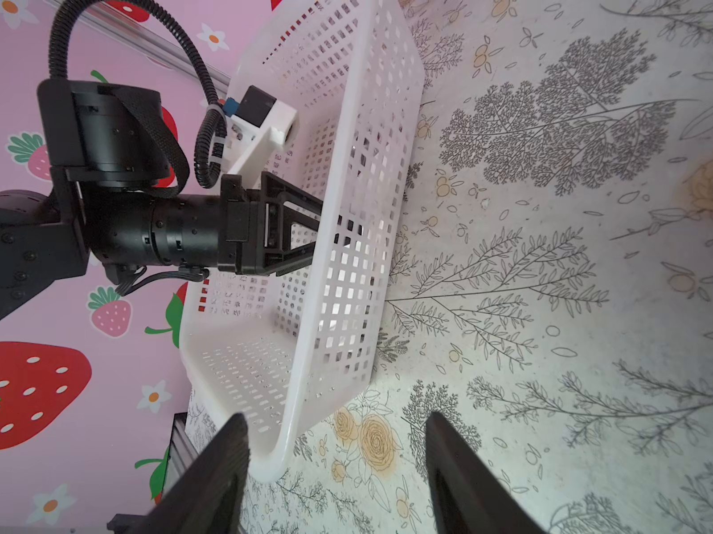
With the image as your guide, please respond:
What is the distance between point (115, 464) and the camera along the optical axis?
1.863 feet

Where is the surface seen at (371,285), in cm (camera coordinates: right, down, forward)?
(1.1, 1.4, 24.6)

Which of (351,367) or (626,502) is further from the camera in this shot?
(351,367)

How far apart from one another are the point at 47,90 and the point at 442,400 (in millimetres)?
319

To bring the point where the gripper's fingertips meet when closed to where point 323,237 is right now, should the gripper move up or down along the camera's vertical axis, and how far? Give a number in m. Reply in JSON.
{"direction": "up", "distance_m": 0.065}

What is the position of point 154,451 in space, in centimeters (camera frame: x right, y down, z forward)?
(-42.9, 36.8, 61.5)

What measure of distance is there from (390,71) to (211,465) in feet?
0.78

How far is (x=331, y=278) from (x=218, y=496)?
0.13 metres

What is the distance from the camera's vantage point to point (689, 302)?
0.14 meters

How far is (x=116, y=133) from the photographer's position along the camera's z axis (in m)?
0.19

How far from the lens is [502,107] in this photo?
218mm

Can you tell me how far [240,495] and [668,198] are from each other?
0.706 feet

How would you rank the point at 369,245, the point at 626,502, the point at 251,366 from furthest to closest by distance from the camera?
the point at 251,366
the point at 369,245
the point at 626,502

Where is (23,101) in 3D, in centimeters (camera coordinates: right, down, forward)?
(-57.4, -26.8, 47.2)

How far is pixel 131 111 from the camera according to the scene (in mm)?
191

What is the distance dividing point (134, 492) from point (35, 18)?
85.9cm

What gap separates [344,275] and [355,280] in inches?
0.73

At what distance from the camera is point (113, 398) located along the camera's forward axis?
0.56 meters

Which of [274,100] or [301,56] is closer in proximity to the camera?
[274,100]

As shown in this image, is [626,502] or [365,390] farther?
[365,390]

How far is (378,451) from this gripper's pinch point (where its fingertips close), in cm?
18.2

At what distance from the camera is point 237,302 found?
37.3cm

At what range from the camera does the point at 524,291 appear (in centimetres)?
19.1

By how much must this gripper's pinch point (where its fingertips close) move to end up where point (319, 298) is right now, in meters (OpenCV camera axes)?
(-0.015, -0.031, 0.081)

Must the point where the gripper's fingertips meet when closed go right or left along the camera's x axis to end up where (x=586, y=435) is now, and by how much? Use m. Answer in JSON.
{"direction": "right", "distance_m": 0.123}

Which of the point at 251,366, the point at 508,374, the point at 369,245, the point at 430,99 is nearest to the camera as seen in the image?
the point at 508,374

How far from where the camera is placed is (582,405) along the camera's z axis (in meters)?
0.16
